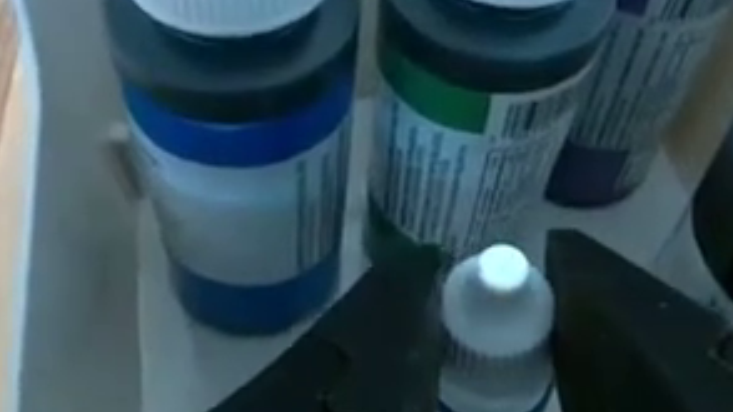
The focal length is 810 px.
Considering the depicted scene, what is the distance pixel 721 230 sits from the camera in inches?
3.99

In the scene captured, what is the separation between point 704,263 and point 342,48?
0.186ft

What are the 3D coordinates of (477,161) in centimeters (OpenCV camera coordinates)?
(1.7, -0.7, 12.3)

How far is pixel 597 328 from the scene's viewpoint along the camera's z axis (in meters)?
0.083

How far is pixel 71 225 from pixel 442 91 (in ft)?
0.209

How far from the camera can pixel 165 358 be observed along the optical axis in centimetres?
16.3

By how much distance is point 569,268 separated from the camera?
0.302ft

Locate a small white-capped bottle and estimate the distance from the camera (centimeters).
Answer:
[492, 348], 9.9 centimeters

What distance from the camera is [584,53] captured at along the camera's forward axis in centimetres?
10.9

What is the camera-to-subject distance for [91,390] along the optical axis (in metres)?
0.130

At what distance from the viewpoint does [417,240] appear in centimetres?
14.9

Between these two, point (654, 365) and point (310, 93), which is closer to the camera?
point (654, 365)

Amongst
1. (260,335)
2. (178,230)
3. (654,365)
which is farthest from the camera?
(260,335)

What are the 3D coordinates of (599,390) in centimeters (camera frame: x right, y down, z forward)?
(2.4, 1.9, 8.4)

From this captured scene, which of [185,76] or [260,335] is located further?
[260,335]

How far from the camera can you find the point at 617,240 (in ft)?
0.583
